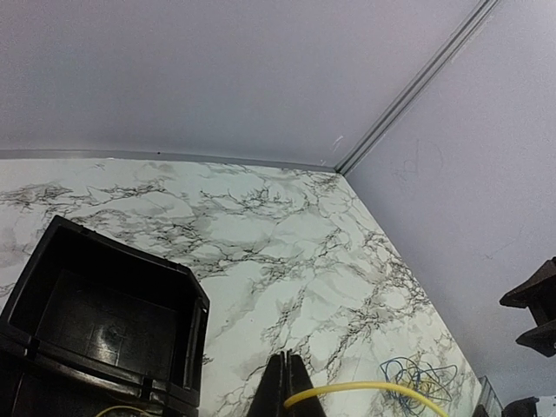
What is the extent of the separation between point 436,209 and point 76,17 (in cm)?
80.7

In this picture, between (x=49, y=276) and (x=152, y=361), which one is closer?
(x=49, y=276)

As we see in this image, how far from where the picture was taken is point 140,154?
17.39 inches

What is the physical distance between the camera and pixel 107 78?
1.057 ft

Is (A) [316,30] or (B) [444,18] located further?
(B) [444,18]

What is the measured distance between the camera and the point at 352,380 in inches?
14.56

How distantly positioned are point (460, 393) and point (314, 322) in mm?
404

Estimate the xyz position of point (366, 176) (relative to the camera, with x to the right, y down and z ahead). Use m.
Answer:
(0.239, -0.108, 0.820)

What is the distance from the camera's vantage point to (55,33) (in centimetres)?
23.0

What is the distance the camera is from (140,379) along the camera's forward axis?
6.85 inches

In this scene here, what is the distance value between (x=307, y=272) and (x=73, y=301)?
1.136 ft

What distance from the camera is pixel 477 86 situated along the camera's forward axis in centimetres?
56.9

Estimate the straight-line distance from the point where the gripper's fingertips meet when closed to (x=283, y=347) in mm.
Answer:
286

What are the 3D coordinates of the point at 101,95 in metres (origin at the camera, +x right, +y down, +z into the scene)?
(-0.257, -0.167, 0.337)

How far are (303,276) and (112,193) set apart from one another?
0.315m

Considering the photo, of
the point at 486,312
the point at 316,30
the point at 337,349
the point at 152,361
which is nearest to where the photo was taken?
the point at 152,361

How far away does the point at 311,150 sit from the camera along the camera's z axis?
72.1cm

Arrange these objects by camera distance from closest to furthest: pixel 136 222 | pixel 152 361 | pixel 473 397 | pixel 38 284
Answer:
pixel 38 284 → pixel 152 361 → pixel 136 222 → pixel 473 397

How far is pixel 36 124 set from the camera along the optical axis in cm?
30.2

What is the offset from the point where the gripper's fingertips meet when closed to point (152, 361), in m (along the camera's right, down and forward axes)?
(-0.134, 0.097, 0.160)

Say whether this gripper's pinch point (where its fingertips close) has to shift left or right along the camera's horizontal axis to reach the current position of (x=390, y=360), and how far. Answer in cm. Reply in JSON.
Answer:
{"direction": "right", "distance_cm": 18.1}

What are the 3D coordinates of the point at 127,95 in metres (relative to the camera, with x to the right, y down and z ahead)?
(-0.226, -0.173, 0.361)

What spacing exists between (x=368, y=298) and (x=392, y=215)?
327mm

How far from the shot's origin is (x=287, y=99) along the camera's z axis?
534 millimetres

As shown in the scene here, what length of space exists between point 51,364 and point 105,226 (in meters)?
0.210

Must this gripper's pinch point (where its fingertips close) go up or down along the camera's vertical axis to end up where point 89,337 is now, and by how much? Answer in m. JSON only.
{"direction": "down", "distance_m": 0.069}
